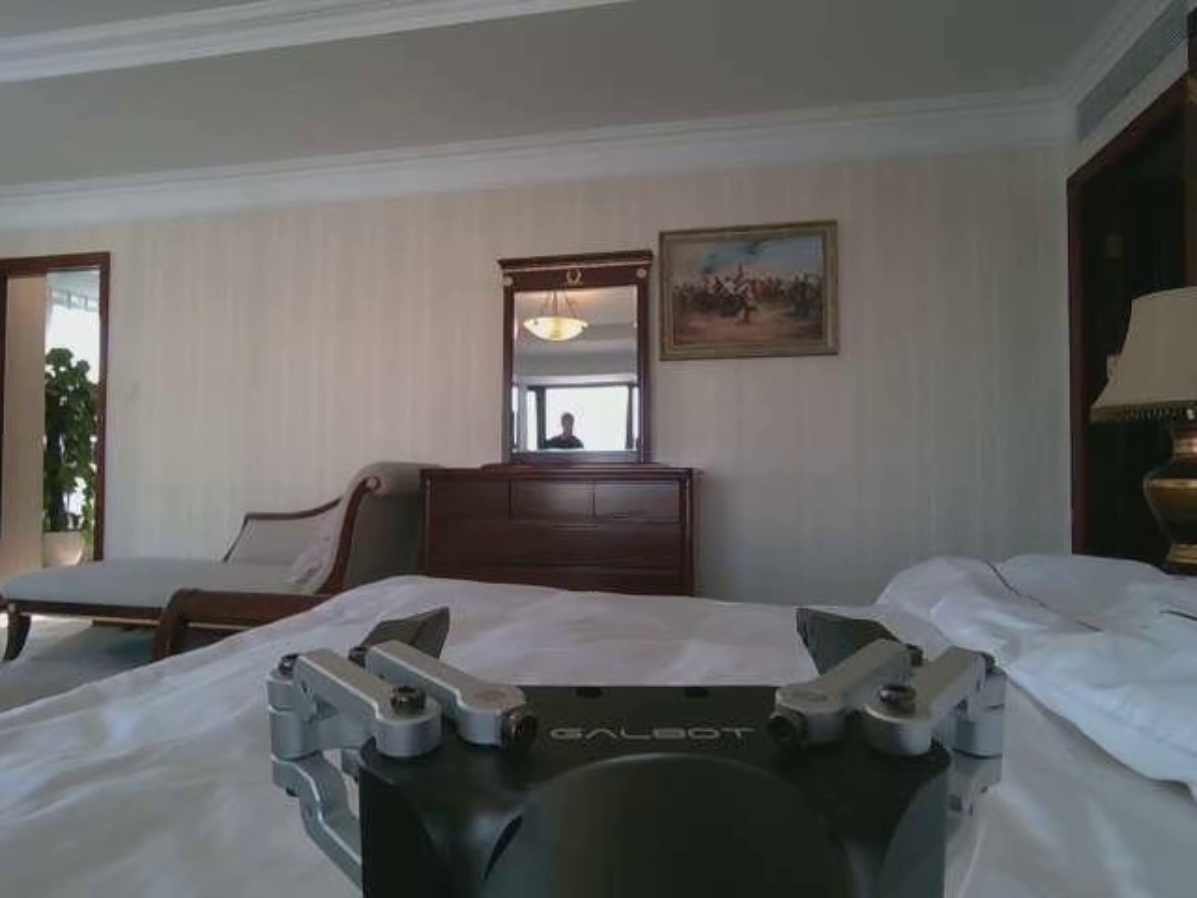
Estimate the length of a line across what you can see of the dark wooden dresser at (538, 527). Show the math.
Real span ≈ 113.3 cm
Edges: (424, 525), (693, 530)
Span in pixels = √((693 - 424)² + (530 - 525)²) = 269 px
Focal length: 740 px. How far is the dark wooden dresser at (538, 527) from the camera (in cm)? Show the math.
Depth = focal length × real span / span in pixels = 740 × 113.3 / 269 = 311.7 cm
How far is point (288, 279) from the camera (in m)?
3.81
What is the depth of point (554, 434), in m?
3.46
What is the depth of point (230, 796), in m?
0.53
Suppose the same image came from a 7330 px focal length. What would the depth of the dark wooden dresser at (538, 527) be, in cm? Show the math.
Depth = focal length × real span / span in pixels = 7330 × 113.3 / 269 = 3087.3 cm
